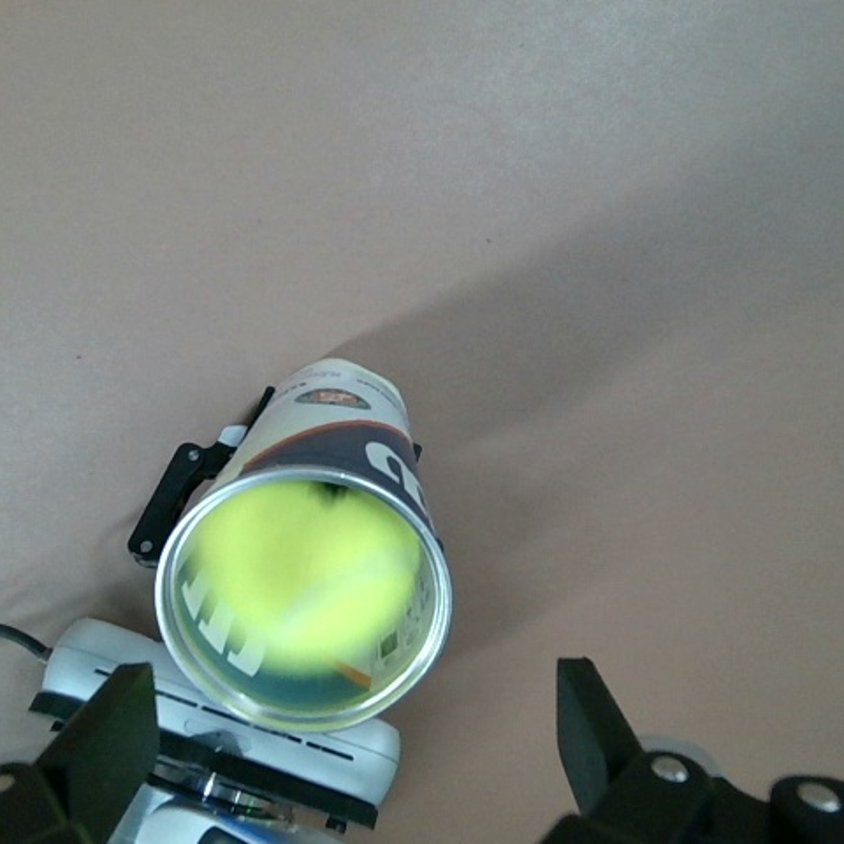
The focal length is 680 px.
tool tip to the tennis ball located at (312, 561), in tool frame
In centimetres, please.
1.6cm to the left / 1.4cm up / 4.1cm forward
